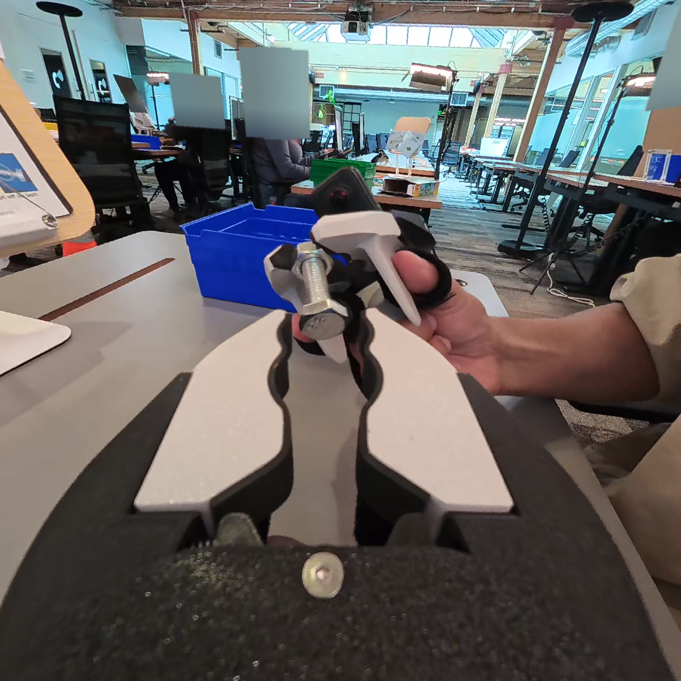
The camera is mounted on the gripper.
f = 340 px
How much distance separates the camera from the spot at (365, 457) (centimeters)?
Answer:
7.1 cm
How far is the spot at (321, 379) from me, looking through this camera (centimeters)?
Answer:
35.3 cm
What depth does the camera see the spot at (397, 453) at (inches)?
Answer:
2.8 in
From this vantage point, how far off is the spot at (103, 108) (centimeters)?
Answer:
214.6 cm
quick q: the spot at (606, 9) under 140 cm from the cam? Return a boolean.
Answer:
false
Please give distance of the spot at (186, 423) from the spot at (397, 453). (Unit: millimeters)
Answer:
47 mm
